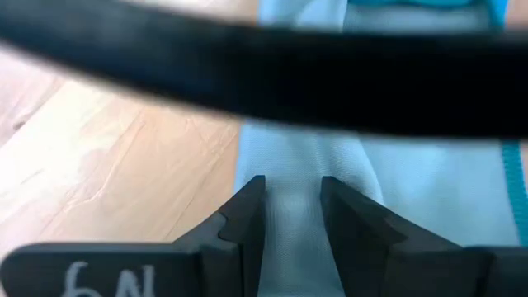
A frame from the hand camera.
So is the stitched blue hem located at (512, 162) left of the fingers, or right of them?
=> Right.
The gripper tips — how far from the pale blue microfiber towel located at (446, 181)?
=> 71 millimeters.
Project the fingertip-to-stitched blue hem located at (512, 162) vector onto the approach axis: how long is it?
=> 14 millimeters.
